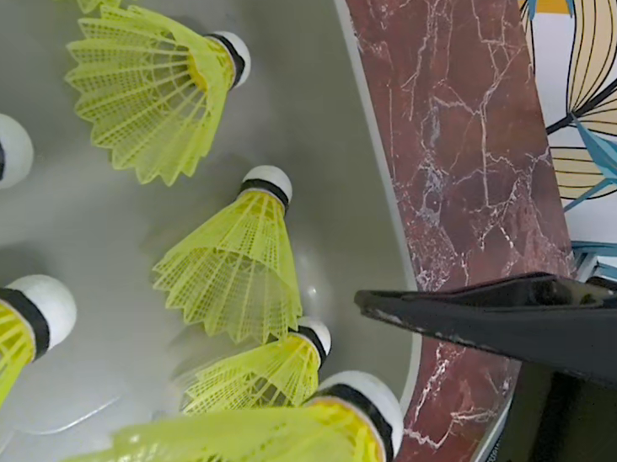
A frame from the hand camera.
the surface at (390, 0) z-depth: 0.408 m
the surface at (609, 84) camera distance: 0.582 m
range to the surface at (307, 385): 0.266 m
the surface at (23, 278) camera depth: 0.228 m
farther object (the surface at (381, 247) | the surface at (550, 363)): the surface at (381, 247)
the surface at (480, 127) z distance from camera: 0.488 m
